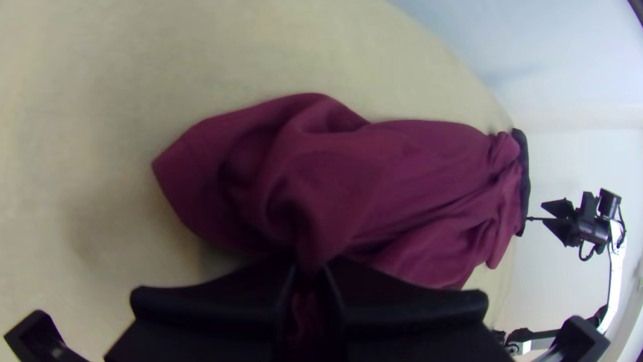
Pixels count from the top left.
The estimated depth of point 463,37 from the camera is 32.6 centimetres.
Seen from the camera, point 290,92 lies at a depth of 13.3 centimetres.
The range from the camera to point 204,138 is 9.9 centimetres.
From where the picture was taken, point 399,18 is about 21.5 centimetres away.
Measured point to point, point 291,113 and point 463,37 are 39.8 centimetres apart.
